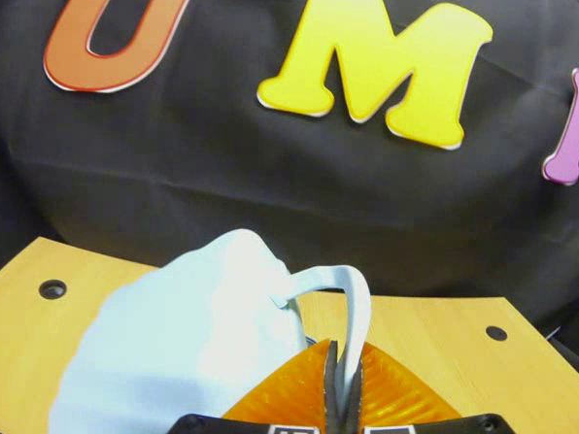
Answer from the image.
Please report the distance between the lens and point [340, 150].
It's roughly 0.449 m from the lens.
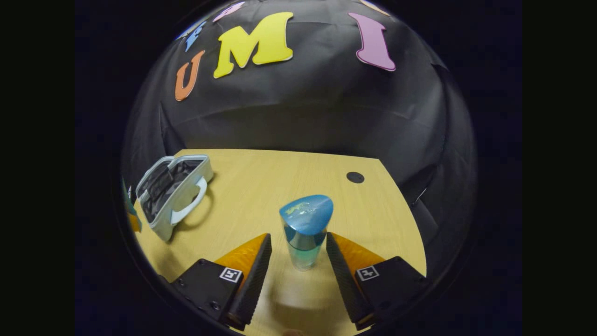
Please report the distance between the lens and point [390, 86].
It's roughly 0.354 m from the lens.
